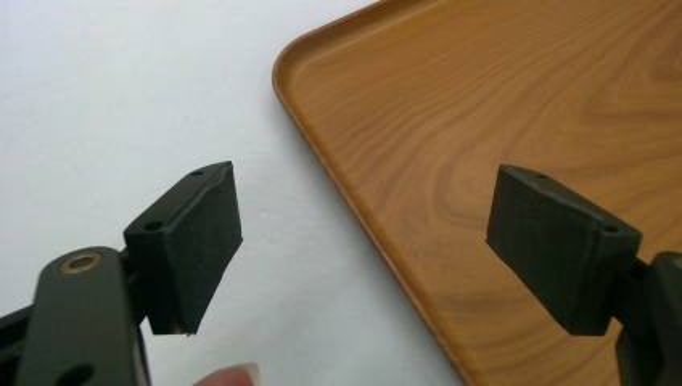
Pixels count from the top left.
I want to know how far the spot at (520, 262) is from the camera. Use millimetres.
95 mm

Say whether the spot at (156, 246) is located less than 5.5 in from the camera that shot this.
yep

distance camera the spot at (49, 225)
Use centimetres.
17.2 cm

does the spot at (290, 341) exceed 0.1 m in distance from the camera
yep

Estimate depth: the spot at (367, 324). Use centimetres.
14.3 cm

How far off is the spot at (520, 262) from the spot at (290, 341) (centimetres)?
9.3 cm

